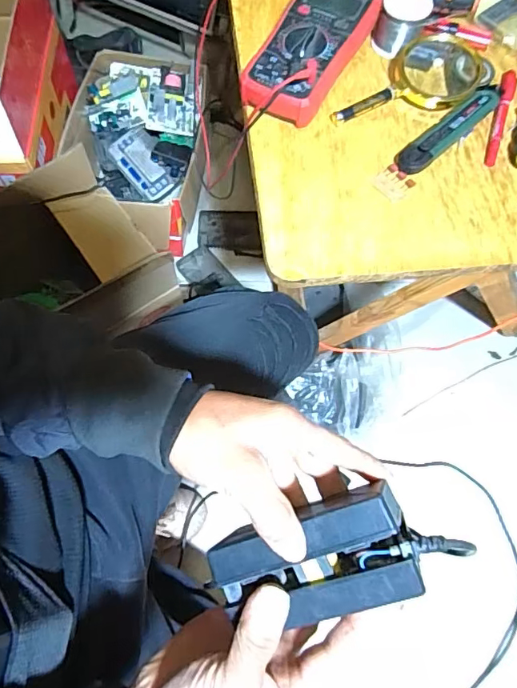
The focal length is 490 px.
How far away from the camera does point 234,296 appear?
2.043 feet

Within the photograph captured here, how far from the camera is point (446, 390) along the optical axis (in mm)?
1034

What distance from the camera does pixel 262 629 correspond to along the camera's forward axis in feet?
0.973

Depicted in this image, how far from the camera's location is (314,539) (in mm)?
306

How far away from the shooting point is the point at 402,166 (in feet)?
1.698

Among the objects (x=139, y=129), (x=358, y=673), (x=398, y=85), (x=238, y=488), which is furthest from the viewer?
(x=139, y=129)

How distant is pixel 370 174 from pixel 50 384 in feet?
1.252

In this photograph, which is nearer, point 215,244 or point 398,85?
point 398,85

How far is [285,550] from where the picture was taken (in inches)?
11.87

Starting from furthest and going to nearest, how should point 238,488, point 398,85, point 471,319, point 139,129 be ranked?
1. point 471,319
2. point 139,129
3. point 398,85
4. point 238,488

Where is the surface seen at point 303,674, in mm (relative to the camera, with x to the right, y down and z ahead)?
(27, 207, 318)

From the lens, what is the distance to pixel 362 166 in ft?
1.708

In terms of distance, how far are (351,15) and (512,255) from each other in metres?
0.310

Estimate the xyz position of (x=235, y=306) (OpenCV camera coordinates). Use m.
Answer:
(-0.030, -0.048, 0.604)

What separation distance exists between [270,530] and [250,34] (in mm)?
582

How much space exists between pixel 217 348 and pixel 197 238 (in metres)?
0.601

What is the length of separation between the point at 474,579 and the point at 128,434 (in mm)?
784

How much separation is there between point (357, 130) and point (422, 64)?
4.98 inches

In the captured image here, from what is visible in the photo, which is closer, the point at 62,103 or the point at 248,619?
the point at 248,619

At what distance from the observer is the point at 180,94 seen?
98.0 cm

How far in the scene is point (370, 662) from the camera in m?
0.845

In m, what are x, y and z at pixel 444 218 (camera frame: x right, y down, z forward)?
(0.185, -0.127, 0.504)

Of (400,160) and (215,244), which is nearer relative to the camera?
(400,160)
